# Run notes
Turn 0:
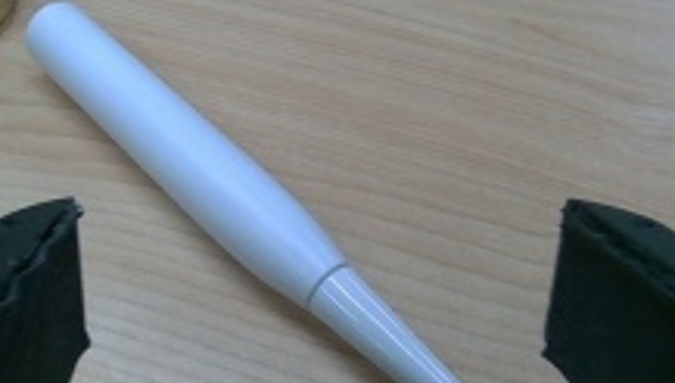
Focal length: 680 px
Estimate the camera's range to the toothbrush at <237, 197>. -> About 18.4 centimeters
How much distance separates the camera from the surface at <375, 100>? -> About 23.8 centimeters
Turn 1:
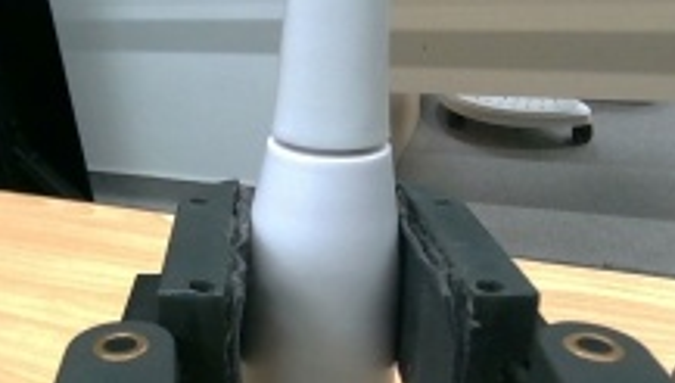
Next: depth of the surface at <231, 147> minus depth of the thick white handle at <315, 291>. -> About 145.1 centimeters
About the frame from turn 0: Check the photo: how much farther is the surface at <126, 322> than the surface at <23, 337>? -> About 10.9 centimeters
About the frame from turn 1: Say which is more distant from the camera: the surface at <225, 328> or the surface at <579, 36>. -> The surface at <579, 36>
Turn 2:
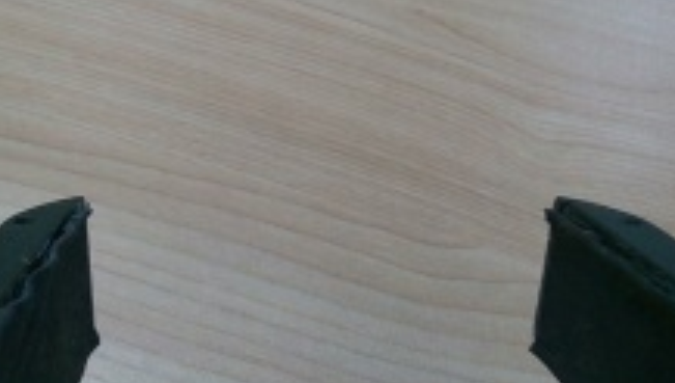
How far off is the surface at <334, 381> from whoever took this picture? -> About 16.2 centimeters
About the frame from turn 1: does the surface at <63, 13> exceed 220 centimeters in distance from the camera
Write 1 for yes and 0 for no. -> 0
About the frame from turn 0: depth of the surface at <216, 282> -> About 19.1 centimeters
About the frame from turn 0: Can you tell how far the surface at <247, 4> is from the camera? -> About 27.3 centimeters
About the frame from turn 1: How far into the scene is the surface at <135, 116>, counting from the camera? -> About 158.9 centimeters
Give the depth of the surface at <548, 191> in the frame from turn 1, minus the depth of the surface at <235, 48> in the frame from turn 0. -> 130.9 centimeters
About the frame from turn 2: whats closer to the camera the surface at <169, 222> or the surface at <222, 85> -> The surface at <169, 222>
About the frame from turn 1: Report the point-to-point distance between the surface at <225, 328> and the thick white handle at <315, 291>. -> About 1.9 centimeters
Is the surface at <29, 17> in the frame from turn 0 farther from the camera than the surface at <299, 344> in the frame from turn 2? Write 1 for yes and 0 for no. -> 1
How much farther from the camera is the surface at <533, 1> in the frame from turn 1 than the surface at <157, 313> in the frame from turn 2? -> 106.2 centimeters
